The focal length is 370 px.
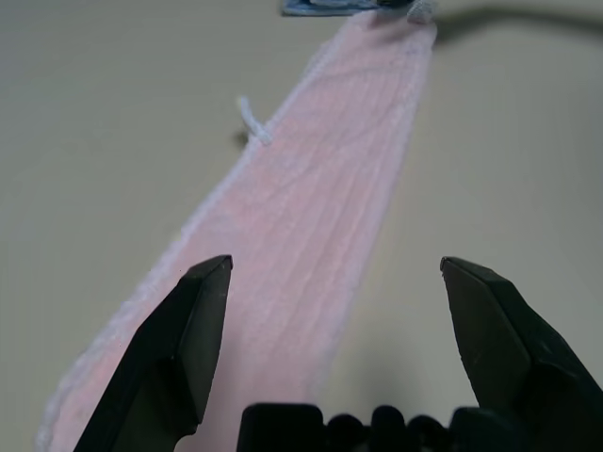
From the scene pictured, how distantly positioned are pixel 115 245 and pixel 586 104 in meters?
0.391

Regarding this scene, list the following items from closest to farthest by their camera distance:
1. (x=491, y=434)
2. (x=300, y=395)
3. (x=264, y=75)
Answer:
(x=491, y=434), (x=300, y=395), (x=264, y=75)

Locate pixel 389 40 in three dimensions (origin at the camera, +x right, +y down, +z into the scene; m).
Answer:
(0.101, -0.219, 0.423)

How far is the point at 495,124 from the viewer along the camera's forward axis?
30.3cm

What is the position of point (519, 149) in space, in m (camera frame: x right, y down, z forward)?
(0.167, -0.062, 0.282)

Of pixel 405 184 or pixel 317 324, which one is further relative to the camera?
pixel 405 184

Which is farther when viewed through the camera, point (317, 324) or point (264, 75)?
point (264, 75)

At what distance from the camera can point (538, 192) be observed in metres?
0.250

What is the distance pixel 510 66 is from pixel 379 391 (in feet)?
1.149

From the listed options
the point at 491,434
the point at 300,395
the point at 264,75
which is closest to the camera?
the point at 491,434

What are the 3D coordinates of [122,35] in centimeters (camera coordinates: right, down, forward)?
(-24.3, -26.5, 49.6)

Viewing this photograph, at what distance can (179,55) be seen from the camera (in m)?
0.441

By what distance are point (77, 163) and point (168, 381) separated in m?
0.301

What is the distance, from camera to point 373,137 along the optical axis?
11.67 inches

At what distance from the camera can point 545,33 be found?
15.93 inches

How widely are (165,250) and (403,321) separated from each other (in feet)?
0.505

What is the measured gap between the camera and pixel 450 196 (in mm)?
255

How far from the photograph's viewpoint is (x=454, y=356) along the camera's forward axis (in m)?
0.184

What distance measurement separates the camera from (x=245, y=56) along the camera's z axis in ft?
1.391

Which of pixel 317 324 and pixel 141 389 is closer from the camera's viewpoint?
pixel 141 389

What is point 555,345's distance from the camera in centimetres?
7.4

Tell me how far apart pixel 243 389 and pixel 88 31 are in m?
0.564

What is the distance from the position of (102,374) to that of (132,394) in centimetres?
13.7
